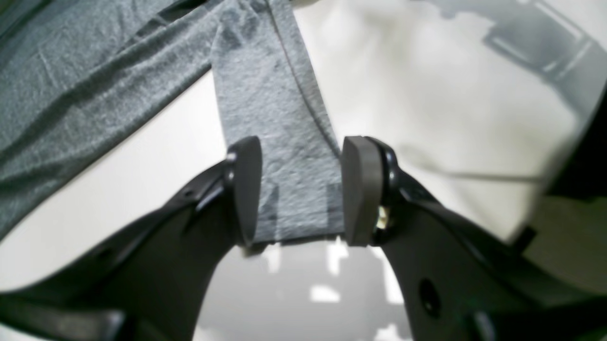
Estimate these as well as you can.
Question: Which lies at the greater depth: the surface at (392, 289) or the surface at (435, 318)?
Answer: surface at (392, 289)

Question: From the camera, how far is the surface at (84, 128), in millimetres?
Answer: 258

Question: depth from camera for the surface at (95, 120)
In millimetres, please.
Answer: 261

